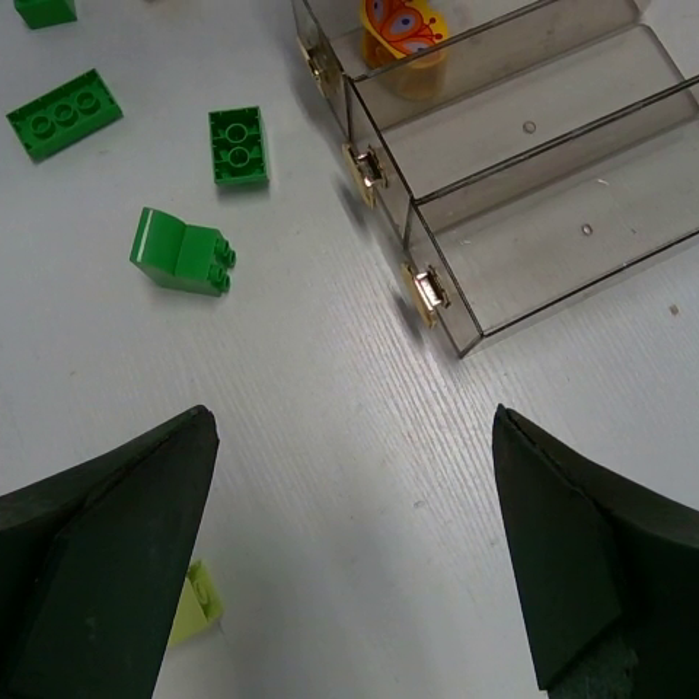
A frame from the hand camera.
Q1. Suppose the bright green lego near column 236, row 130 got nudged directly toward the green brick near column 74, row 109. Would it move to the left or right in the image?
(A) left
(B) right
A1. (A)

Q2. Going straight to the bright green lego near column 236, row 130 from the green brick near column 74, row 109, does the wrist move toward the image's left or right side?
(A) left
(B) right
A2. (B)

